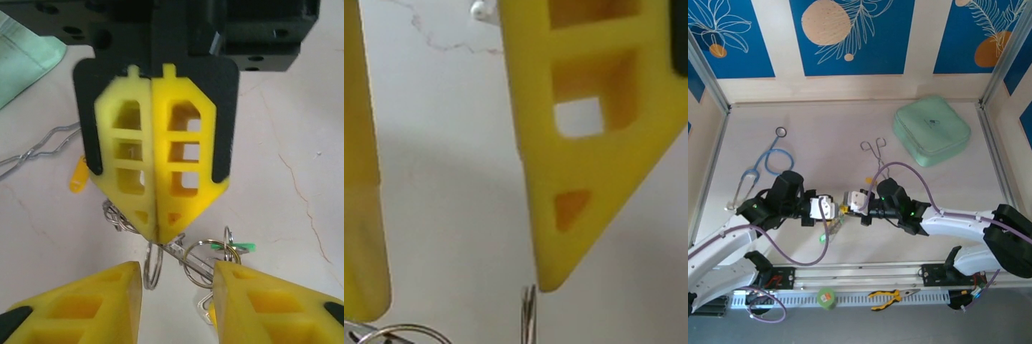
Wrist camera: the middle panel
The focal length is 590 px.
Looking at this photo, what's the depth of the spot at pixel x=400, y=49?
38.9 cm
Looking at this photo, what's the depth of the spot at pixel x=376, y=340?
12.7 cm
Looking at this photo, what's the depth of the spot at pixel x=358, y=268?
8.2 cm
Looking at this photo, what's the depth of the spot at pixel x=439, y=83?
37.3 cm
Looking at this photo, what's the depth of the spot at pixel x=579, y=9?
7.6 cm
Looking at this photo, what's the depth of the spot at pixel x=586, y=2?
7.5 cm
